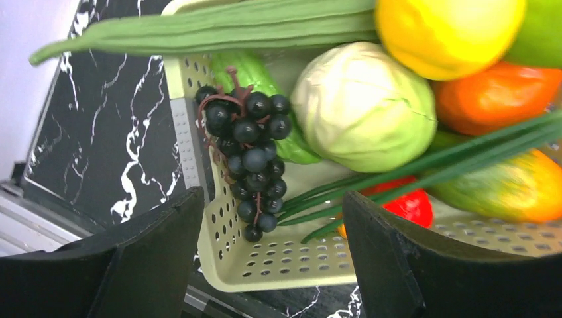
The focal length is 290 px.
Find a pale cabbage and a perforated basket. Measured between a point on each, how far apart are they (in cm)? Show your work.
Pale cabbage: at (364, 106), depth ≈ 16.4 cm
Perforated basket: at (298, 258), depth ≈ 23.1 cm
Gap across the image ≈ 11.5 cm
Depth gap = 23.1 - 16.4 = 6.7 cm
Distance = sqrt(gap across the image^2 + depth gap^2) = sqrt(11.5^2 + 6.7^2) = 13.3 cm
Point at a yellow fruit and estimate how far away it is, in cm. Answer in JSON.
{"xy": [444, 30], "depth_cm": 13.5}
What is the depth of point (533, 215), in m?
0.205
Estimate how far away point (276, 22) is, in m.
0.180
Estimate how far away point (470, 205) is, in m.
0.214
